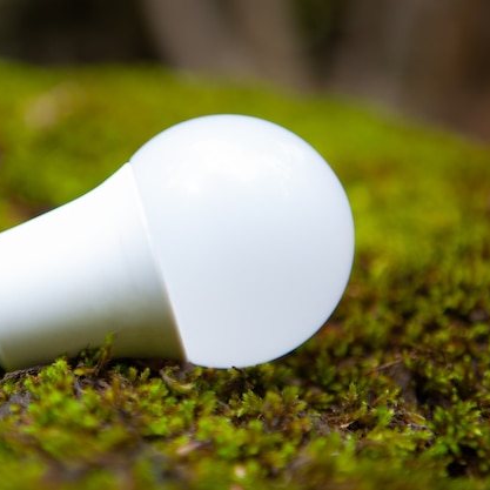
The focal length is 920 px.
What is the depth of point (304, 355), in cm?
25.7
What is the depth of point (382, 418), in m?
0.22
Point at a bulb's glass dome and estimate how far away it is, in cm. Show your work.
Location: (243, 235)
Endpoints: (208, 118), (279, 355)
Apparent size = √((279 - 208)² + (355 - 118)²) = 247 px
Real size ≈ 5.8 cm
Distance from the camera = focal length · real size / apparent size = 920 · 5.8 / 247 = 21.6 cm
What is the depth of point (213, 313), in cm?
21.4
